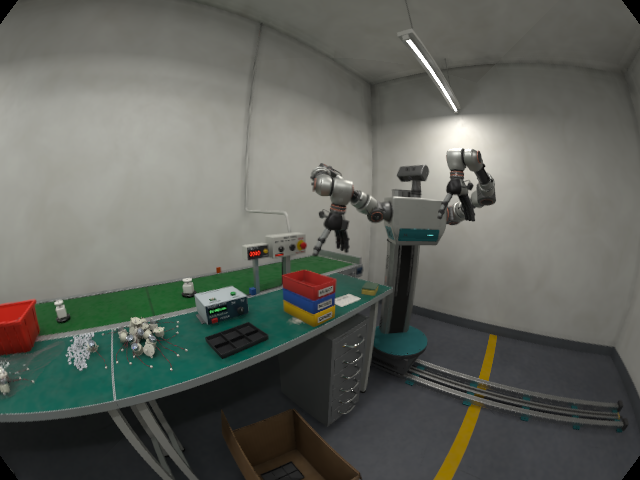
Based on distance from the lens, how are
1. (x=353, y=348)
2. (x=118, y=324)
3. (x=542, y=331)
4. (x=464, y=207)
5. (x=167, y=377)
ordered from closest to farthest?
(x=167, y=377) < (x=118, y=324) < (x=464, y=207) < (x=353, y=348) < (x=542, y=331)

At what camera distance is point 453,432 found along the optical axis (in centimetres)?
81.4

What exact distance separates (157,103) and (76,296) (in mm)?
1152

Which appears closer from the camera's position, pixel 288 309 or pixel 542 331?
pixel 288 309

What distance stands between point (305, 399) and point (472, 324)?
1.803 m

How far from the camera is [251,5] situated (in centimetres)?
103.2

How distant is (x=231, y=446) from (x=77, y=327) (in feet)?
2.330

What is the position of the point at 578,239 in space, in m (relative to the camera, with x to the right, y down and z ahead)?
(2.226, -0.004, 1.100)

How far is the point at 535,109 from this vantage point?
1.207 metres

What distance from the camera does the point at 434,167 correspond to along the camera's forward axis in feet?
6.755

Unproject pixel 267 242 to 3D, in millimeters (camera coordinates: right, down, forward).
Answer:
(-244, 12, 1064)

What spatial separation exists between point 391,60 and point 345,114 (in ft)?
2.600

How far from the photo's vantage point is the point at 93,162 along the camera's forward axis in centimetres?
76.2

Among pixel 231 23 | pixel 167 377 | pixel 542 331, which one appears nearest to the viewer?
pixel 167 377

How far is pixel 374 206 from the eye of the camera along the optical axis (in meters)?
1.217

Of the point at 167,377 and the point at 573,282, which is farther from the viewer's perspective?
the point at 573,282

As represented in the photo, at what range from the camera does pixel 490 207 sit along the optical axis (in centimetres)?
171.5

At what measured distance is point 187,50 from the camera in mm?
974

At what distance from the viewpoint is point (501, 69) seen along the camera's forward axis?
1322mm

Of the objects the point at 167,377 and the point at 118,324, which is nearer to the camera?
the point at 167,377

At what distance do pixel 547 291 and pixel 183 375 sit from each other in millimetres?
2557

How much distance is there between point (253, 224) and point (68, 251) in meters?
1.241

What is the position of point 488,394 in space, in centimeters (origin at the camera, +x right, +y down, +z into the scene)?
(110.1, 100.9, 99.4)
